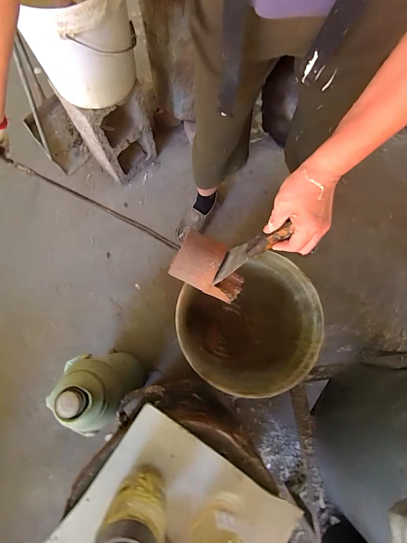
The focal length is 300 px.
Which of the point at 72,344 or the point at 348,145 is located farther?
the point at 72,344

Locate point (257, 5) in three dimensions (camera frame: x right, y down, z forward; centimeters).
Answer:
(7.0, -34.6, 36.4)

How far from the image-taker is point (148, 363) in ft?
3.284

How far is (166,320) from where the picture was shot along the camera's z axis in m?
1.031

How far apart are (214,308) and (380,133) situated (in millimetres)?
821

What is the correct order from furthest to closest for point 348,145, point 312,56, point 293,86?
point 293,86
point 312,56
point 348,145

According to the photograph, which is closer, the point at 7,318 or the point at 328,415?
the point at 328,415

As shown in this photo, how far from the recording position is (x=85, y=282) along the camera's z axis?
41.81 inches

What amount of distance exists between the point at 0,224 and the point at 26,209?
0.116m

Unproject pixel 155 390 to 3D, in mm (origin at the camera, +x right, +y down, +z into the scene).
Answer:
(-98, 236, 621)

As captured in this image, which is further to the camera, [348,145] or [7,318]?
[7,318]

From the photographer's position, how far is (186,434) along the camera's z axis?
20.61 inches

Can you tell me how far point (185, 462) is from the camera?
1.686 ft

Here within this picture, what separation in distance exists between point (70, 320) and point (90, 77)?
0.741 metres

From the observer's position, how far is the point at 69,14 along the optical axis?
0.530 m

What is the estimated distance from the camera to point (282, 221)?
0.386 metres

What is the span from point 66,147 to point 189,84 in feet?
1.910

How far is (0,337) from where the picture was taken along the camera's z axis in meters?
1.040

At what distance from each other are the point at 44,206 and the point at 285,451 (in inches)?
46.89

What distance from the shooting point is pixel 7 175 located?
111.8cm

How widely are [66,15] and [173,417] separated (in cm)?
76.6

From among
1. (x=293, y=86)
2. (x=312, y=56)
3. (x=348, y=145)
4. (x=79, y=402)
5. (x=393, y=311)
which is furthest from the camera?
(x=393, y=311)

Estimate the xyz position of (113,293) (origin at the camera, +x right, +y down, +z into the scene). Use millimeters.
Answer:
(-317, 73, 1057)
